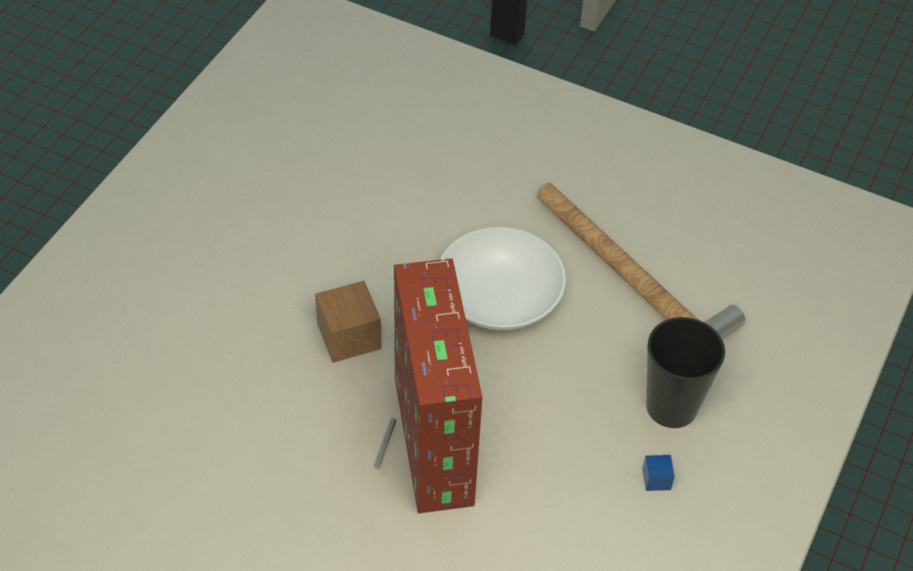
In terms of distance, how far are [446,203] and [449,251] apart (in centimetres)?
11.3

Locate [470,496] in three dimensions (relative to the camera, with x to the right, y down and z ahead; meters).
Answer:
(0.014, 0.216, 1.536)

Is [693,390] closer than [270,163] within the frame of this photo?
Yes

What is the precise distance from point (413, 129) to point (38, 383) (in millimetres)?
567

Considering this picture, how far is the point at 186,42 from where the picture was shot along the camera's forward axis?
318.5 centimetres

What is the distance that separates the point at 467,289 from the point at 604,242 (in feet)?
0.561

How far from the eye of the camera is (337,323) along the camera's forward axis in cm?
162.5

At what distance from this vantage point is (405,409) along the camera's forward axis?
1.551 meters

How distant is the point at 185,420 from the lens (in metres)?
1.610

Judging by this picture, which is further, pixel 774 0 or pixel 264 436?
pixel 774 0

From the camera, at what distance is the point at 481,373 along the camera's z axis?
5.444 feet

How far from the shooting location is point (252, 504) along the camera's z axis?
1548 millimetres

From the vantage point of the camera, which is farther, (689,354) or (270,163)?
(270,163)

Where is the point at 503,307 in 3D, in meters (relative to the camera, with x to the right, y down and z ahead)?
(0.054, 0.025, 1.713)

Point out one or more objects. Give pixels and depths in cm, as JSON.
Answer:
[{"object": "hammer", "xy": [629, 265], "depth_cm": 172.9}, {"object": "cube", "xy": [348, 321], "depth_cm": 162.8}]

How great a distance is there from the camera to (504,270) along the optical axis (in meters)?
1.748

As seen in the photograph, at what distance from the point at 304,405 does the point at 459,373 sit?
276 millimetres

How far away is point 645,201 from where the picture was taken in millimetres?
1826
